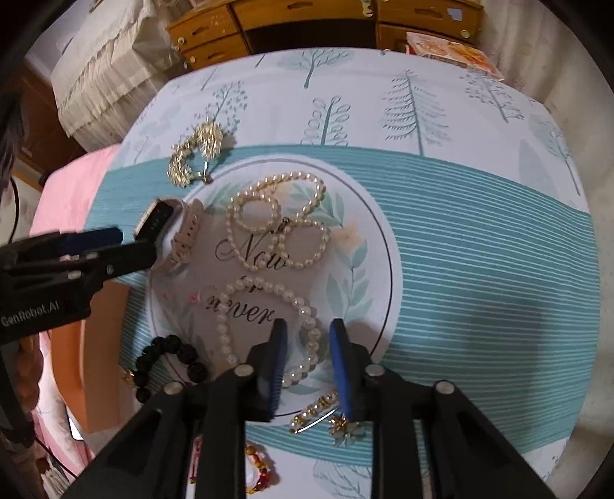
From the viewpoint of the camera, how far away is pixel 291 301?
0.147m

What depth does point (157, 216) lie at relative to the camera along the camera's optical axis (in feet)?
0.558

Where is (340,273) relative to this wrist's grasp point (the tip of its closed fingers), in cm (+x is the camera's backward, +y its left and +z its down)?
(-1.6, -1.9, -3.1)

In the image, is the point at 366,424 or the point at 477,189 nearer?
the point at 366,424

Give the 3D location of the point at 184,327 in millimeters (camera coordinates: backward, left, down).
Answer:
(-157, 94, 48)

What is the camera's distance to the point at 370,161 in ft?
0.527

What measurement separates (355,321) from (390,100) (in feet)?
0.656

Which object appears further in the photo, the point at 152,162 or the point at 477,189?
the point at 152,162

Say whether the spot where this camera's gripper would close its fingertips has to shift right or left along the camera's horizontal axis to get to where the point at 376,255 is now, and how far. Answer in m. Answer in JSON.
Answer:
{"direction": "right", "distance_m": 0.042}

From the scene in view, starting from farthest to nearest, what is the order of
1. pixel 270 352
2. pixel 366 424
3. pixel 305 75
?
pixel 305 75 > pixel 366 424 > pixel 270 352

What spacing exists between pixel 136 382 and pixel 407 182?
276mm

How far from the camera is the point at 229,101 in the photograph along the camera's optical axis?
215 millimetres

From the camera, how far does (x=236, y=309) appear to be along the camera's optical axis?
152 mm

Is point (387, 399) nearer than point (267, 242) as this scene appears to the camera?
Yes

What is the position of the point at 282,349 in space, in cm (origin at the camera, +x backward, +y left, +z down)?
(-9.9, 1.1, 3.7)

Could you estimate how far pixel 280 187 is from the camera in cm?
16.9

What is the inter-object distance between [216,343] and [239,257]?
0.063 metres

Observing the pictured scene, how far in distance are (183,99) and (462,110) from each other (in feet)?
1.172

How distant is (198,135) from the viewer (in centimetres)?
19.7

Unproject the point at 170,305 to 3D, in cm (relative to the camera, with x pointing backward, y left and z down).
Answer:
(-16.4, 11.1, 3.3)

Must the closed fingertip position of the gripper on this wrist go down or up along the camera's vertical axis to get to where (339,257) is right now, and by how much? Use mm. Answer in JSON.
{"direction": "up", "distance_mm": 41}

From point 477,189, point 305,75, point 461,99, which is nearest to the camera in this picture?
point 477,189

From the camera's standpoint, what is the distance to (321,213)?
6.20 inches

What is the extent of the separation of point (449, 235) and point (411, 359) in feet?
0.277

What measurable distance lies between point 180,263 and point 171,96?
0.313 m

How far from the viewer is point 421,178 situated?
5.90 inches

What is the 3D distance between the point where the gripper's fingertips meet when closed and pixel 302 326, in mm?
13
